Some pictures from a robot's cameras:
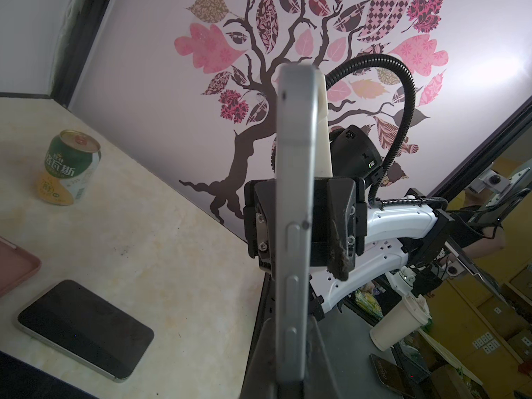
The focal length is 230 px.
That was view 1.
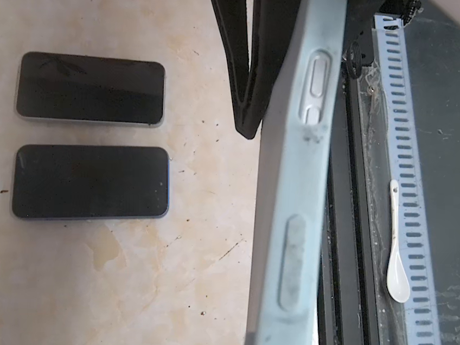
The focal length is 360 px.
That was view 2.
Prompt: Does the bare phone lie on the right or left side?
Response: Left

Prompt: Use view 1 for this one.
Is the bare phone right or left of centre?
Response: Right

